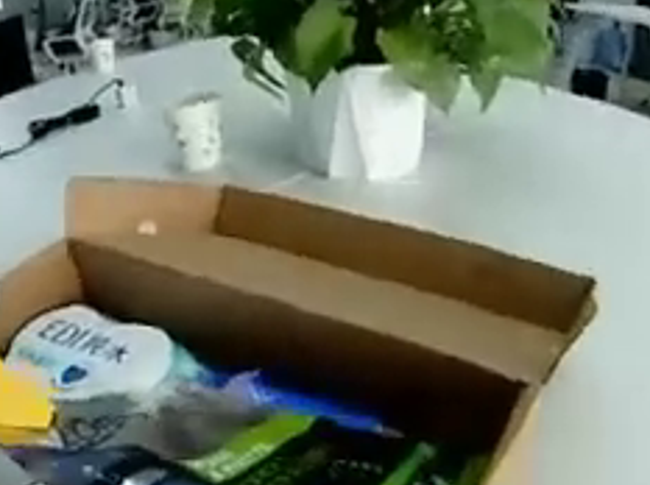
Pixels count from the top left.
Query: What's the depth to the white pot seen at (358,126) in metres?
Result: approx. 0.555 m
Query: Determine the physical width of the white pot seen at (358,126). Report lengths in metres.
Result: approx. 0.135 m
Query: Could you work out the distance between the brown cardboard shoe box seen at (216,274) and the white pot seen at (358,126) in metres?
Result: approx. 0.321 m
